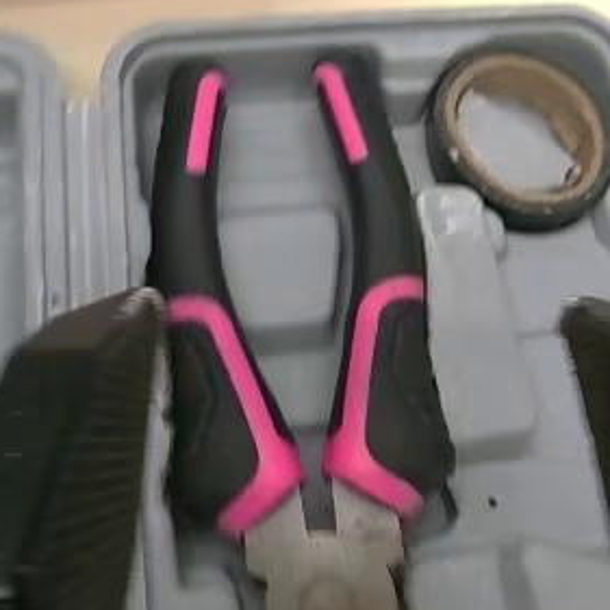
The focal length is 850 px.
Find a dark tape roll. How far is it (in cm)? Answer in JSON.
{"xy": [587, 120], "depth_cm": 19.2}
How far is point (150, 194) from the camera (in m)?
0.18
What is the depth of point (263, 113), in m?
0.19
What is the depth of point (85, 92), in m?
0.20
